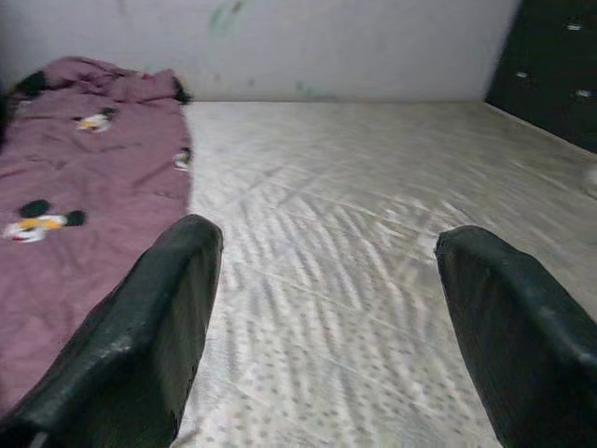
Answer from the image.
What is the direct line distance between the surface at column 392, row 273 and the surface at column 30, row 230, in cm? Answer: 65.1 centimeters
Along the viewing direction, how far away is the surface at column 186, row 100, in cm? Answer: 131.0 centimeters
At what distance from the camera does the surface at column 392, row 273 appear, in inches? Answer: 26.8 inches
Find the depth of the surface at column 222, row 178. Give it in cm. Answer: 91.0 centimeters
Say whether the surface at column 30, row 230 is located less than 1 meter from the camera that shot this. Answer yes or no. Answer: yes
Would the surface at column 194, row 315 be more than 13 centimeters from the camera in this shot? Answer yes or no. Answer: no
